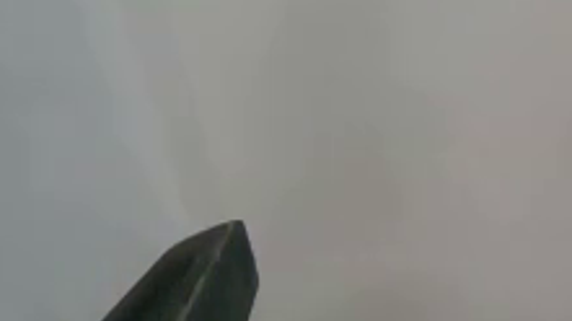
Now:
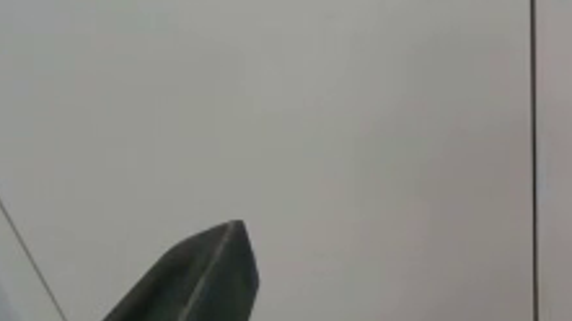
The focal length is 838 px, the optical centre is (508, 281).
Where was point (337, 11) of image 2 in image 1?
[547, 66]
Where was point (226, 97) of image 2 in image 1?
[439, 133]
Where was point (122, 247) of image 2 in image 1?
[316, 259]
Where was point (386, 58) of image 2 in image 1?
out of view
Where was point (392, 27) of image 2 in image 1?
out of view
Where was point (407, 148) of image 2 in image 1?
out of view
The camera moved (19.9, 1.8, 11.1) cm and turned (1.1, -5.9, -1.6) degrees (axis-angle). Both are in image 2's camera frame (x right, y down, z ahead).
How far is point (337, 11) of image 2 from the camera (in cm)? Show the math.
Match in image 1: (547, 66)
Lens distortion: small
Without the rotation = (547, 66) rotated by (-1.1, 5.9, 1.6) degrees = (640, 83)
Shift in x = 640 - 337 = 303 px
Pixels from centre = 640 - 508 = 132 px
Depth = (focal length × move right - pixels from centre × move ahead) / shift = (838 × 19.9 - 132 × 11.1) / 303 = (16676.2 - 1465.2) / 303 = 15211 / 303 = 50.2 cm
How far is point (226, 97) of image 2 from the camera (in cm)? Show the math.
Match in image 1: (439, 133)
Lens distortion: small
Without the rotation = (439, 133) rotated by (-1.1, 5.9, 1.6) degrees = (529, 149)
Shift in x = 529 - 226 = 303 px
Pixels from centre = 529 - 508 = 21 px
Depth = (focal length × move right - pixels from centre × move ahead) / shift = (838 × 19.9 - 21 × 11.1) / 303 = (16676.2 - 233.1) / 303 = 16443.1 / 303 = 54.3 cm
